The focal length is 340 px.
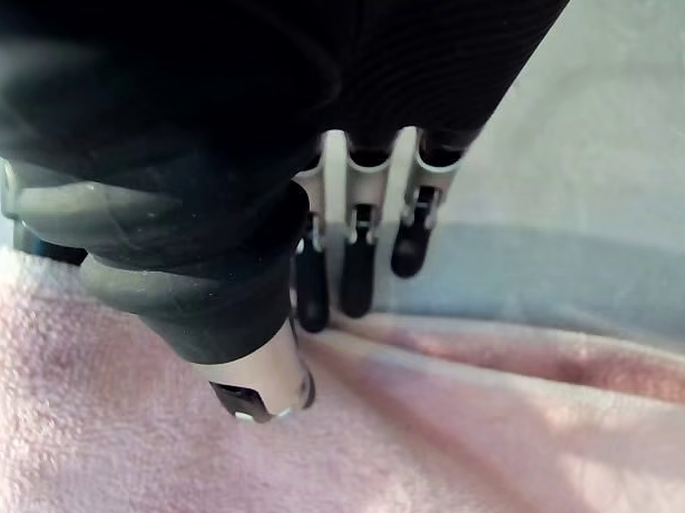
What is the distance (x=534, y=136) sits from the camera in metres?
0.15

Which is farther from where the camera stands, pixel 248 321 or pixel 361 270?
pixel 361 270

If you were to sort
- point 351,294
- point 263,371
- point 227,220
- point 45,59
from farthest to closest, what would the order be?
point 351,294 → point 263,371 → point 227,220 → point 45,59

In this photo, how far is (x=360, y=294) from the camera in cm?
14.1

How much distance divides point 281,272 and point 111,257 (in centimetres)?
3.1

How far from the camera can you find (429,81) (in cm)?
7.2

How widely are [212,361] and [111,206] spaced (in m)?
0.05

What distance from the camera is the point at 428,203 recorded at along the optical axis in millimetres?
146

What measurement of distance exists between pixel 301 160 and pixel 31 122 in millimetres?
37

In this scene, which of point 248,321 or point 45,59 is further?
point 248,321

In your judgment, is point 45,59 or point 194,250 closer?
point 45,59

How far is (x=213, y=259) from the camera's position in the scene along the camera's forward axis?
0.06m

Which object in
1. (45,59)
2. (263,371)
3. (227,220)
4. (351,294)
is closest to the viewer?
(45,59)

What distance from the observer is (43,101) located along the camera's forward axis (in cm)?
4.0

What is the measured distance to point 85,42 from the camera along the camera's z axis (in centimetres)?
3.8

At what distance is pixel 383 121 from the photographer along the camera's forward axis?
0.08 metres

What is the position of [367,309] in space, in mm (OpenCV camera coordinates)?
(10, 23, 141)

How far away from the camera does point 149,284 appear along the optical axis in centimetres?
6.4

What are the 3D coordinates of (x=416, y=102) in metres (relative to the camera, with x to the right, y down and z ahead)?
(0.016, -0.034, 0.077)

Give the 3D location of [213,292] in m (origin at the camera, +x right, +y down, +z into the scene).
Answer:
(-0.026, 0.007, 0.066)

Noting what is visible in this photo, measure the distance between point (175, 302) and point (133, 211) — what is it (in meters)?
0.02

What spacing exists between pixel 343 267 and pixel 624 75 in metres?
0.15

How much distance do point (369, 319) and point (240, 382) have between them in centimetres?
6.5
